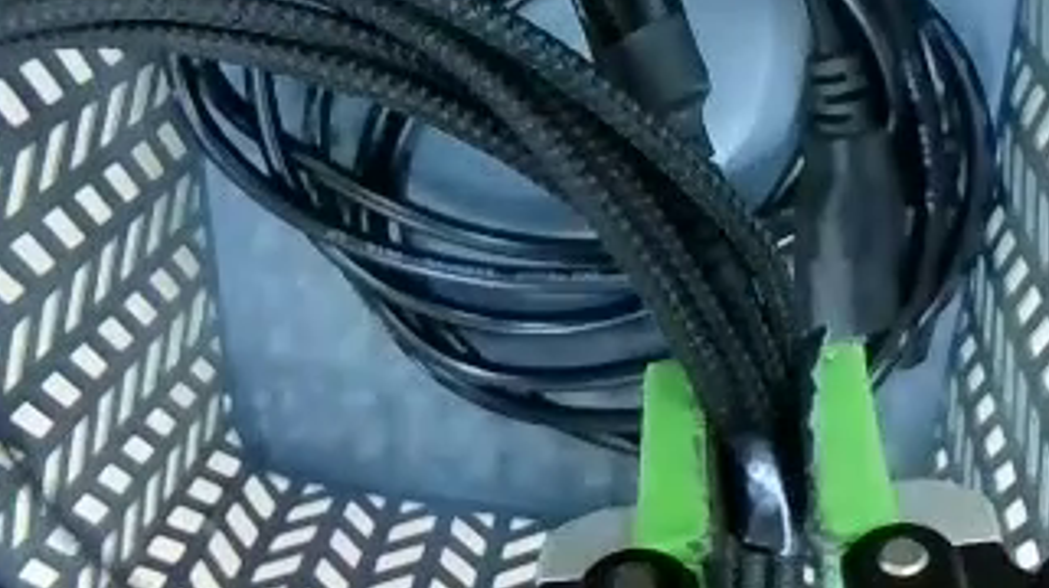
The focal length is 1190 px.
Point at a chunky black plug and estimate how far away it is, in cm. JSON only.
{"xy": [851, 197], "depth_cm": 24.3}
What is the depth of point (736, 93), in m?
0.277
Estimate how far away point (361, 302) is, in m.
0.301
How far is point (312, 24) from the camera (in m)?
0.136
